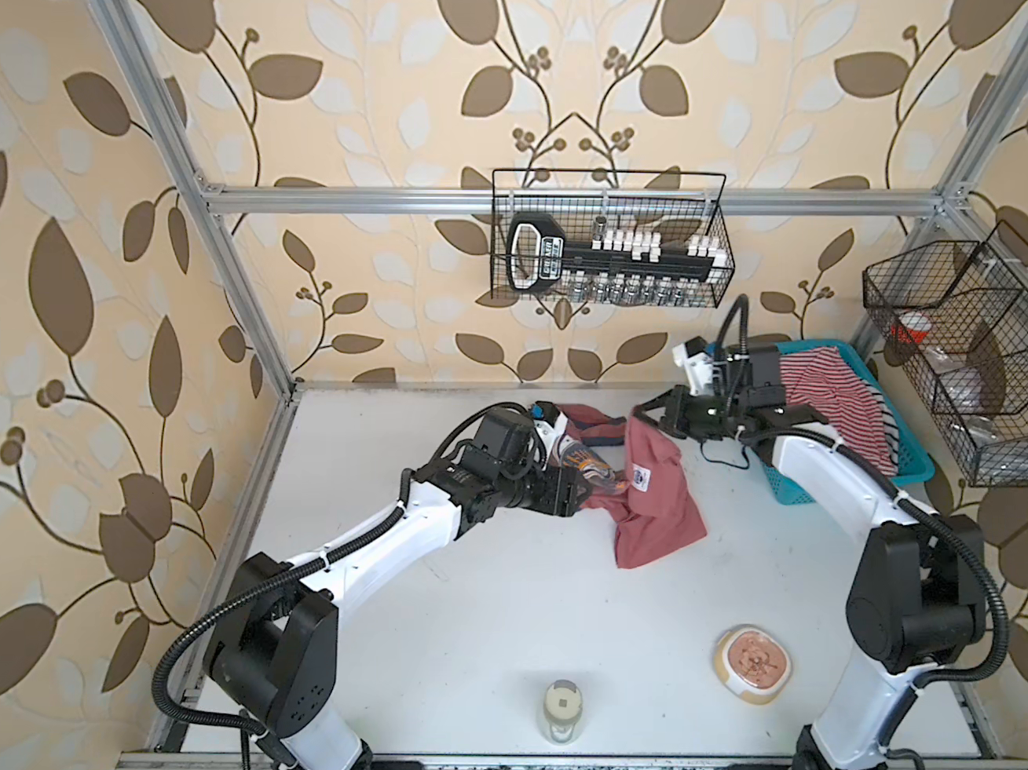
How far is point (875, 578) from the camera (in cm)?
50.8
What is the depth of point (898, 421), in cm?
103.3
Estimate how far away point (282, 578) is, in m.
0.48
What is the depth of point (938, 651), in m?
0.52
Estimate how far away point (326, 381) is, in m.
1.27
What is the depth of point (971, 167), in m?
0.88
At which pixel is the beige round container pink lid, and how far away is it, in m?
(753, 663), 0.840 m
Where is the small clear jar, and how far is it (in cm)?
(561, 714), 72.5 cm
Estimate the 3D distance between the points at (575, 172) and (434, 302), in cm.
35.1
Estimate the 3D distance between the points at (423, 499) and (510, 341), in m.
0.65
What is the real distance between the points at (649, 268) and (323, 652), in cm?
66.4
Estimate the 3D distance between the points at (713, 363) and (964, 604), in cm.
42.9
